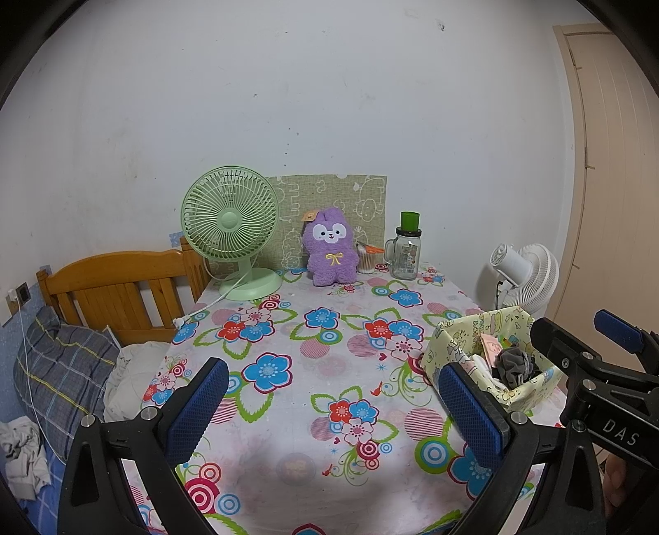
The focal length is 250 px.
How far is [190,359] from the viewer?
39.9 centimetres

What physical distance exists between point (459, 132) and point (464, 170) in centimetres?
13.6

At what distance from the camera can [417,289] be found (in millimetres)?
642

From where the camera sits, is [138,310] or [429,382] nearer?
[429,382]

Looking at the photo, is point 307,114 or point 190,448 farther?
point 307,114

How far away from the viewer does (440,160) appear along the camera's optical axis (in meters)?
0.693

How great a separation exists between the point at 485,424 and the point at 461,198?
34.48 inches

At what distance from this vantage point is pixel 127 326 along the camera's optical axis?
28.36 inches

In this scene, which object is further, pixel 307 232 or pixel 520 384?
pixel 307 232

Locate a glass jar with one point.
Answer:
(406, 253)

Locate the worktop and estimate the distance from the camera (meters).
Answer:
[312, 416], 0.311 meters

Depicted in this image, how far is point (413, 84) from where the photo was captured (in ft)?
1.868

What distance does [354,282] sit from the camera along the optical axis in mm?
679

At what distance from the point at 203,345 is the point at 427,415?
0.411m

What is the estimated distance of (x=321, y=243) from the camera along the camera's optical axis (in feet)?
2.138

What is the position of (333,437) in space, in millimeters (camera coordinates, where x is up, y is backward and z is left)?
(-189, -281, -1)

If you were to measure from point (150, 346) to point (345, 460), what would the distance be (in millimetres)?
567

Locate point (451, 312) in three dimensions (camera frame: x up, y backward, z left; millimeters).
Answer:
(-57, -538, -274)

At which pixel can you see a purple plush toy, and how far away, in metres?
(331, 253), 0.647 metres

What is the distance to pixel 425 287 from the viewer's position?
65.2 cm

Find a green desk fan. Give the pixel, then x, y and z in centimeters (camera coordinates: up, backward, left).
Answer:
(229, 230), at (11.7, -47.7, 21.0)
